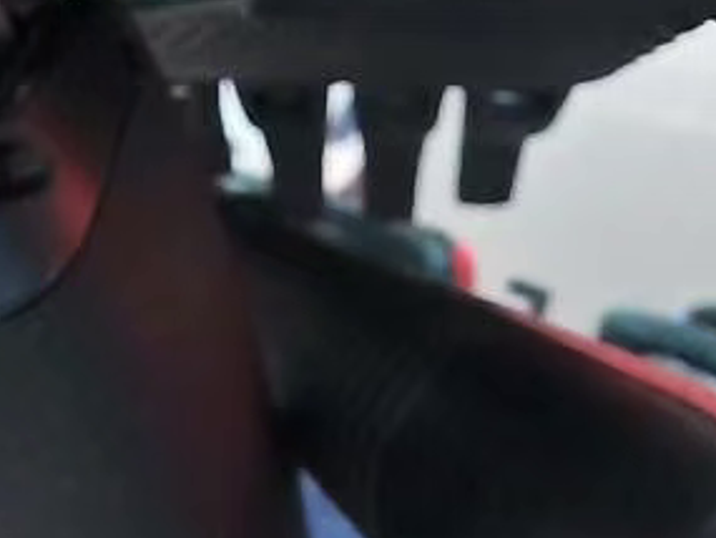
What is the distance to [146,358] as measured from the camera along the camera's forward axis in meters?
0.06

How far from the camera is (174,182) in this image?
0.217 feet

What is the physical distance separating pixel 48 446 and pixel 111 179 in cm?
2.2

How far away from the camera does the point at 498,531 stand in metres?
0.07

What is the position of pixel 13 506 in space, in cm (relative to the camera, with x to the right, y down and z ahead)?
(-2.9, 2.0, 6.1)

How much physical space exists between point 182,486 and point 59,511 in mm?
10

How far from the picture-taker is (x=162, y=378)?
0.208 feet

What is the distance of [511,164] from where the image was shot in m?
0.15

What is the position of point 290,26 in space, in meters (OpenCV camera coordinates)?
(-0.006, -0.022, 0.071)

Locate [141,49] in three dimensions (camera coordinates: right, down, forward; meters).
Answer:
(-0.018, -0.019, 0.065)

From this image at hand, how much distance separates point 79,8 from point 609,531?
5.8 cm

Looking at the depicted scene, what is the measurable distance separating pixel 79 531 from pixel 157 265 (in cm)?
2.4

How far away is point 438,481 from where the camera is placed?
0.07 meters

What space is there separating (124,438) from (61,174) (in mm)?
22

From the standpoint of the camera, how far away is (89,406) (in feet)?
0.20

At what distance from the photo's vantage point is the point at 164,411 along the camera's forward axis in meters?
0.06

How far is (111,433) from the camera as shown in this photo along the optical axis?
0.06 m
